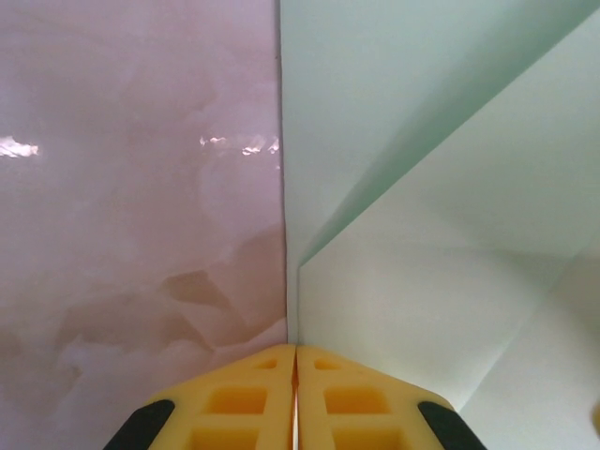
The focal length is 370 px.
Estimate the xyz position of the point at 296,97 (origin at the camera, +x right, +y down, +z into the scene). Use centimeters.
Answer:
(0.1, -2.6, 7.3)

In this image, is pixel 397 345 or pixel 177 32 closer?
pixel 177 32

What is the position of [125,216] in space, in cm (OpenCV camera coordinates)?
(-3.1, -0.2, 6.8)

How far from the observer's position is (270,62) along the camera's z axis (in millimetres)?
71

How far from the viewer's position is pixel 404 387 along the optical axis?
0.227 feet

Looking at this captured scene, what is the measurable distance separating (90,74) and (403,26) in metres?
0.060

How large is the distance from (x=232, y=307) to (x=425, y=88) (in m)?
0.064

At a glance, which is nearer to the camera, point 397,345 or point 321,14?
point 321,14

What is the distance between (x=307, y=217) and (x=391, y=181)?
0.071 ft

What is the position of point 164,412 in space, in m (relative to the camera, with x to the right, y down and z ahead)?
(-0.022, 0.031, 0.061)

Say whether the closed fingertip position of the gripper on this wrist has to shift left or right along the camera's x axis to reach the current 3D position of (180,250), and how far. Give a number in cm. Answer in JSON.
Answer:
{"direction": "left", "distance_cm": 2.4}

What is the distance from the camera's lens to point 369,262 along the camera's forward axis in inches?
3.52

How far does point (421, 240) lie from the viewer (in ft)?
0.298

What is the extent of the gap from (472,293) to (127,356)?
0.087m

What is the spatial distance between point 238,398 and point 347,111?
0.205 feet

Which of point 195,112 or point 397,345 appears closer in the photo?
point 195,112

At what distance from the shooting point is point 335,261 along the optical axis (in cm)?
8.7

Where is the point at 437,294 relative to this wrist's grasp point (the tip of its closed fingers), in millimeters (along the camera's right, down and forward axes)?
(37, -17, 3)

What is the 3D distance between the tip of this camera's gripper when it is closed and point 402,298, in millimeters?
32

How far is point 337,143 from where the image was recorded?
79 millimetres

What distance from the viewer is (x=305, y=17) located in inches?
2.74

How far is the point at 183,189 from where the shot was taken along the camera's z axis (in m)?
0.071

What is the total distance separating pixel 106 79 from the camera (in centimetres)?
6.1
